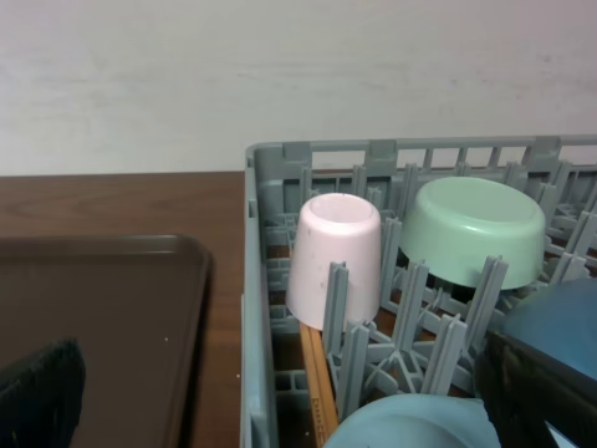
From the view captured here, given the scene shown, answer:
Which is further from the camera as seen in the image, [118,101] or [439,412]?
[118,101]

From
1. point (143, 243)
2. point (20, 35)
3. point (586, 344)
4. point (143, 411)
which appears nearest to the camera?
point (586, 344)

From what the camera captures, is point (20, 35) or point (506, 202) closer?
point (506, 202)

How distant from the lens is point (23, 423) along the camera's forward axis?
0.228 ft

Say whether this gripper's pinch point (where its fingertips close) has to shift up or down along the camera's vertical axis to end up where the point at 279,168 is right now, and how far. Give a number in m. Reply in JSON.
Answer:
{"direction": "up", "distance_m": 0.094}

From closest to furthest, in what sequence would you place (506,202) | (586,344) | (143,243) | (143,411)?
(586,344) < (143,411) < (506,202) < (143,243)

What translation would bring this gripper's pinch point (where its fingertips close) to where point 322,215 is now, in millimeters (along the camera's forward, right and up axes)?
(182, 22, 40)

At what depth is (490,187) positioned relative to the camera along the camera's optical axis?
356 mm

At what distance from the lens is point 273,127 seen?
1.929ft

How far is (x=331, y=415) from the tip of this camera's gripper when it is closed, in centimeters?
17.3

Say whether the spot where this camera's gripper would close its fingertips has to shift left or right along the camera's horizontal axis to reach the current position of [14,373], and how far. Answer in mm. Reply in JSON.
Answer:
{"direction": "left", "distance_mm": 44}

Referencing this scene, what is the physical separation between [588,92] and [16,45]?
2.579ft

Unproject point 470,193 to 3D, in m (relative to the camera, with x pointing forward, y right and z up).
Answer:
(0.343, 0.142, 0.025)

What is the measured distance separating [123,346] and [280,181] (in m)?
0.230

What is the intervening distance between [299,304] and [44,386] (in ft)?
0.772

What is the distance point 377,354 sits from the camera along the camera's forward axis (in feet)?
0.944

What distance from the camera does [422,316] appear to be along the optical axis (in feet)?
1.039

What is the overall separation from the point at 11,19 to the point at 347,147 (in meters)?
0.460

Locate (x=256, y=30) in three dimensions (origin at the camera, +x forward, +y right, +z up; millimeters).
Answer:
(521, -55, 252)

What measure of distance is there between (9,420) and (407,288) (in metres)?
0.244

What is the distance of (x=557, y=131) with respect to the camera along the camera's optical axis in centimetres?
61.7

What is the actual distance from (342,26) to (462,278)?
0.372 metres

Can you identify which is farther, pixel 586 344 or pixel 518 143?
pixel 518 143

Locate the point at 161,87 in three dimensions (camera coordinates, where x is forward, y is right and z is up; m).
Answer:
(0.548, -0.191, 0.189)

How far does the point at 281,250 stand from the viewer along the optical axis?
0.419 meters

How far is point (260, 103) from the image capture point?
570 millimetres

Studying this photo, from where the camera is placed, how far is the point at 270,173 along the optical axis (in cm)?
43.8
